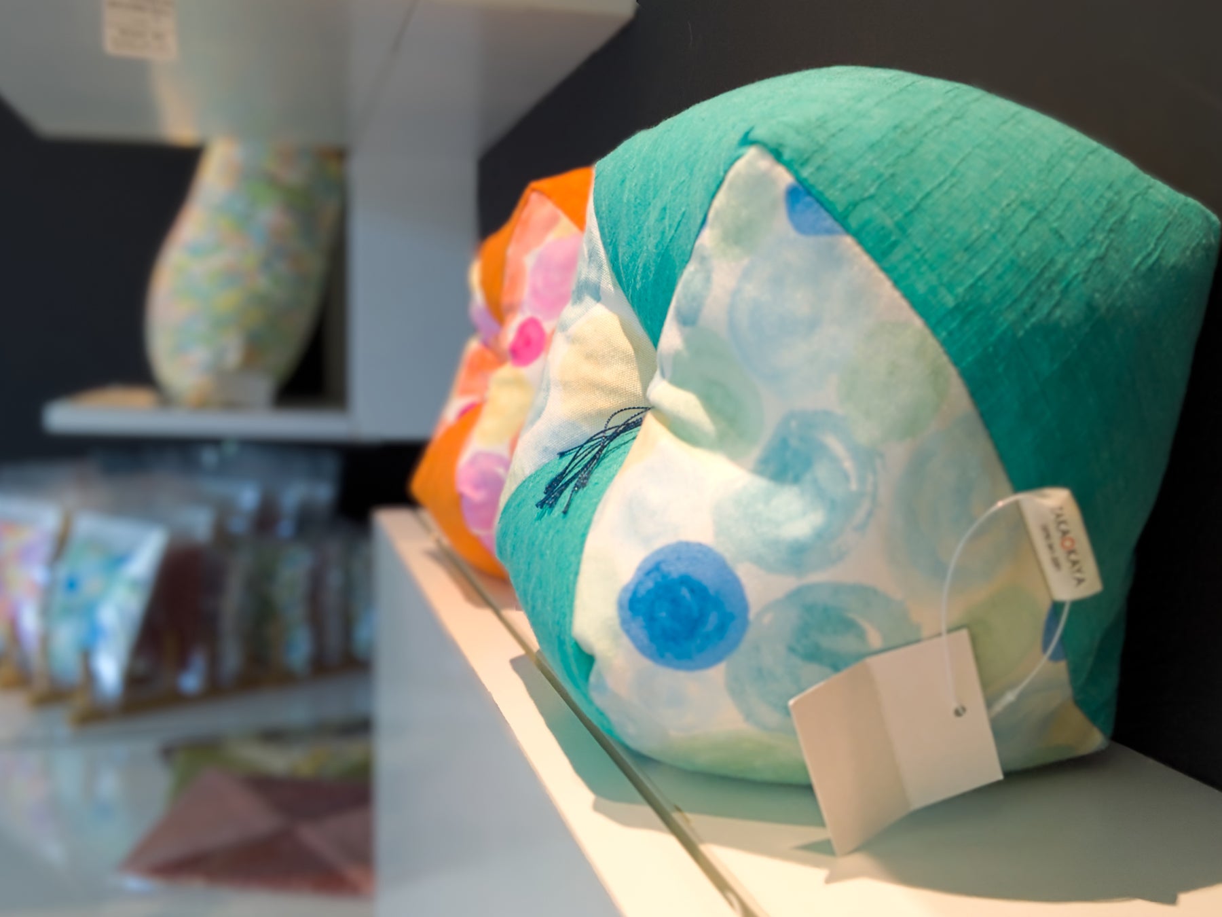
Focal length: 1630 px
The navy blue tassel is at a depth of 0.568 metres.
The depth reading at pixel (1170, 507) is 0.546 metres.
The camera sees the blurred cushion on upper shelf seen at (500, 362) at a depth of 0.797 metres.
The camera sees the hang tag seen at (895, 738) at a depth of 0.503 metres.
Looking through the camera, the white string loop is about 0.494 metres away.
